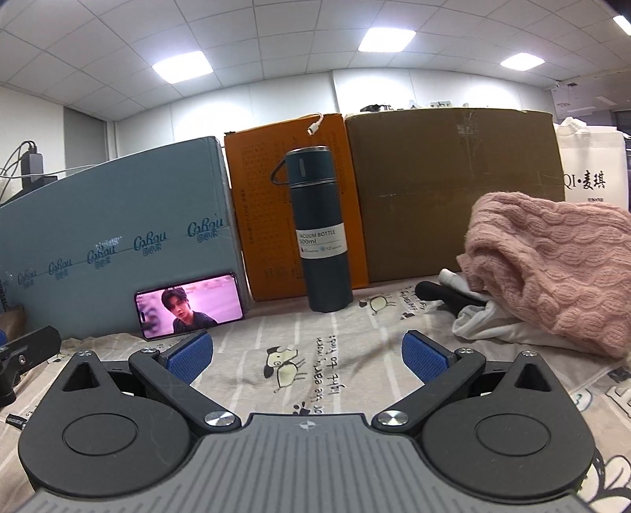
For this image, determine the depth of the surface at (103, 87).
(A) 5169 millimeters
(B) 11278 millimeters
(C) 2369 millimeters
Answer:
C
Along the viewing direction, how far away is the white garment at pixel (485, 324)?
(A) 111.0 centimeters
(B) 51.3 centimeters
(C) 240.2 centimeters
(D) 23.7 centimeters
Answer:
D
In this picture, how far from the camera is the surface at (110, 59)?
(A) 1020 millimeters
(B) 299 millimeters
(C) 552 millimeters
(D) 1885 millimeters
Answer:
D
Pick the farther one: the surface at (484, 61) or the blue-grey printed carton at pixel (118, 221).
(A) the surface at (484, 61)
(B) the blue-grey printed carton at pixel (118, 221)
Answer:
A
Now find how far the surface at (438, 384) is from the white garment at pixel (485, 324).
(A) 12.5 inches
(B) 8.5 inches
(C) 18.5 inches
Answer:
B
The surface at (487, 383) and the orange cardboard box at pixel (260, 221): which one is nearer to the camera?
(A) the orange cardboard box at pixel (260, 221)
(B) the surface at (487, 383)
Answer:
B
